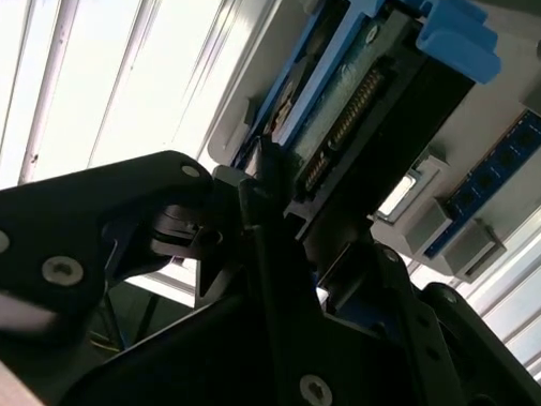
> Please report how much more distance separates the camera from pixel (x=479, y=214) than from pixel (x=350, y=71).
[a] 16.2 centimetres
[b] 9.3 centimetres
[c] 28.3 centimetres
[a] 16.2 centimetres
> depth from camera for pixel (x=365, y=74)
[a] 24.5 centimetres
[b] 11.2 centimetres
[c] 5.1 centimetres
[b] 11.2 centimetres
> Which is the closer of the two, pixel (x=190, y=14) or pixel (x=482, y=336)?
[a] pixel (x=190, y=14)
[b] pixel (x=482, y=336)
[b] pixel (x=482, y=336)
> What's the length of the vector from pixel (x=350, y=71) to pixel (x=365, y=74) in cm?
1.3 centimetres
